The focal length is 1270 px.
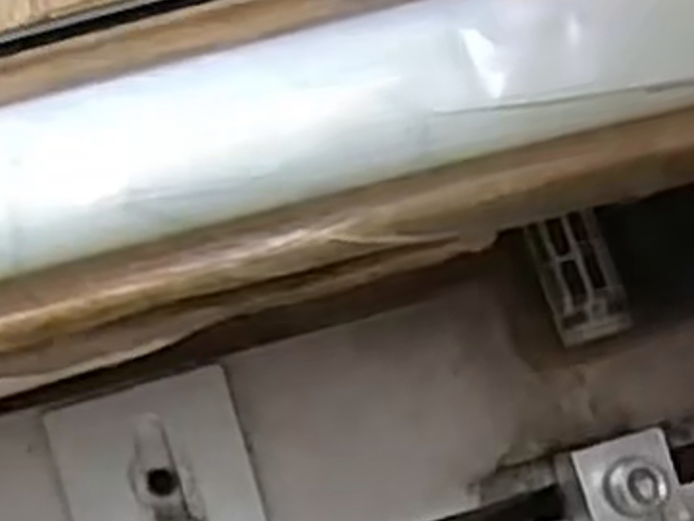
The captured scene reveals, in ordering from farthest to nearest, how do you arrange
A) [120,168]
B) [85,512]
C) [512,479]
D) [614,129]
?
[512,479]
[85,512]
[614,129]
[120,168]

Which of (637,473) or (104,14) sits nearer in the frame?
(104,14)

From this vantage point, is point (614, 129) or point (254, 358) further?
point (254, 358)

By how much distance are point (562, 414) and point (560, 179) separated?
9.0cm

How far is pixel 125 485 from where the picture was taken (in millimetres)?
251

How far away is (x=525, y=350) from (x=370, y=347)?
0.112 feet

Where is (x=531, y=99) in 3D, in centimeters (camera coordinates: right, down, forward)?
(2.7, -2.4, 19.3)

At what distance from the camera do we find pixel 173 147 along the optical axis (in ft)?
0.598

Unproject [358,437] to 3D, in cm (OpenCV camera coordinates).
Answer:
(0.2, 3.7, 26.9)

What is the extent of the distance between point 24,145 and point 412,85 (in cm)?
5.8

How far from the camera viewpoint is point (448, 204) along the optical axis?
7.77 inches

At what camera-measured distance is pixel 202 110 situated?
0.605ft

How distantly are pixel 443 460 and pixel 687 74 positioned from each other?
0.346 feet

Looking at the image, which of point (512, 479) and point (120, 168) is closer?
point (120, 168)

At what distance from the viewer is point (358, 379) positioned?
0.890ft

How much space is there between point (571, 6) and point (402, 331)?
97 mm

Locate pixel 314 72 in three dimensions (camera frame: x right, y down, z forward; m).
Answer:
(-0.005, -0.028, 0.188)

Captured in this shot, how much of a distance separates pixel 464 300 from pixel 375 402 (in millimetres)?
29

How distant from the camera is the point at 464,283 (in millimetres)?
277

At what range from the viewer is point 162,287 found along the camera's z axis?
0.615 ft

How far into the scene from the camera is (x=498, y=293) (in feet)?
0.916

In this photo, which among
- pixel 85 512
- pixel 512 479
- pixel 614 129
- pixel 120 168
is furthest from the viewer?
pixel 512 479

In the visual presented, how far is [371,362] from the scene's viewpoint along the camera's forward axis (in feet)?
0.892
